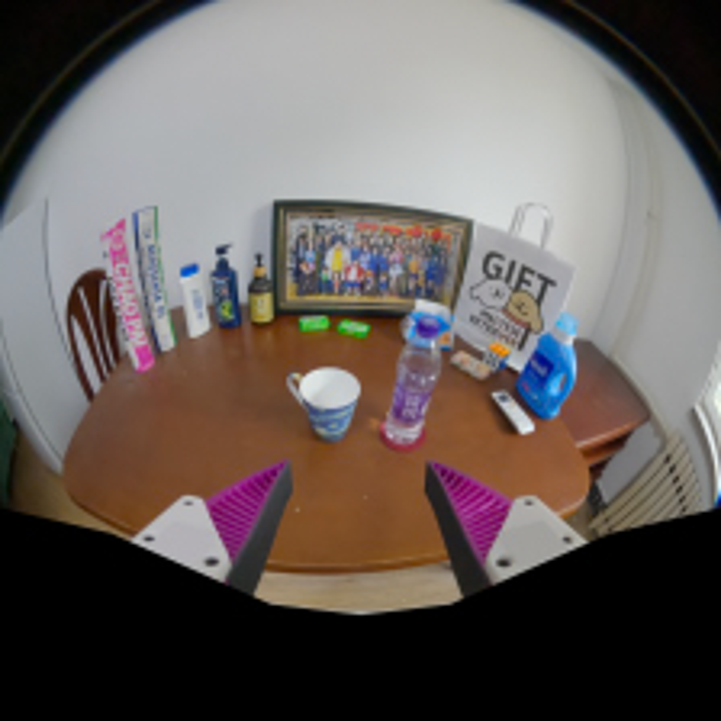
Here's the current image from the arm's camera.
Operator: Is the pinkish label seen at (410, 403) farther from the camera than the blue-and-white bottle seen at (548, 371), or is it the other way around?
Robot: the blue-and-white bottle
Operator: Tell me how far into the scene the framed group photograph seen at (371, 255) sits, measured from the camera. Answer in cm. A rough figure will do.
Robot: 79 centimeters
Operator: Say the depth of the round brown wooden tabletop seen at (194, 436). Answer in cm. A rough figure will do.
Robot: 44 centimeters
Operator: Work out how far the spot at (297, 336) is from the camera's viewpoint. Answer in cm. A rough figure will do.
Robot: 75 centimeters
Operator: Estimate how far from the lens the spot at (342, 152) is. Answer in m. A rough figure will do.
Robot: 0.65 meters
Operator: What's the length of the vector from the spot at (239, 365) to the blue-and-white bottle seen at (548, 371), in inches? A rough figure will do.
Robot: 28 inches
